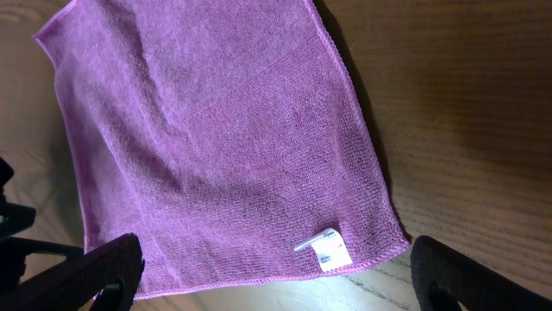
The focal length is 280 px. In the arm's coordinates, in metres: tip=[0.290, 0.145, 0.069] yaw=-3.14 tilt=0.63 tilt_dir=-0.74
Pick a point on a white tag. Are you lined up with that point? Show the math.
White tag: at (326, 242)
Spot straight below the gripper: (337, 212)
Gap right in the picture ≈ -0.006 m
Gap up in the picture ≈ -0.018 m
Picture right, in the arm's axes = (cos(yaw), sin(yaw)) = (cos(-3.14), sin(-3.14)) = (-1.000, -0.002)
Picture up, in the arm's axes = (-sin(yaw), cos(yaw)) = (0.002, -1.000)
Move = gap right × picture right + gap up × picture up = -0.006 × (-1.000, -0.002) + (-0.018) × (0.002, -1.000) = (0.006, 0.018) m
Goal = tip + move = (0.290, 0.145) + (0.006, 0.018) = (0.296, 0.163) m
Length of the move = √(0.006² + 0.018²) = 0.019 m
Lined up (within 0.02 m)? 0.019 < 0.02, so yes
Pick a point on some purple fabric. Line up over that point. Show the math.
Purple fabric: at (227, 165)
Spot straight below the gripper: (337, 212)
Gap right in the picture ≈ -0.081 m
Gap up in the picture ≈ 0.025 m
Picture right, in the arm's axes = (cos(yaw), sin(yaw)) = (cos(-3.14), sin(-3.14)) = (-1.000, -0.002)
Picture up, in the arm's axes = (-sin(yaw), cos(yaw)) = (0.002, -1.000)
Move = gap right × picture right + gap up × picture up = -0.081 × (-1.000, -0.002) + 0.025 × (0.002, -1.000) = (0.081, -0.025) m
Goal = tip + move = (0.290, 0.145) + (0.081, -0.025) = (0.371, 0.120) m
Length of the move = √(0.081² + (-0.025)²) = 0.085 m
Lined up before moving (within 0.02 m)? 0.085 ≥ 0.02, so no
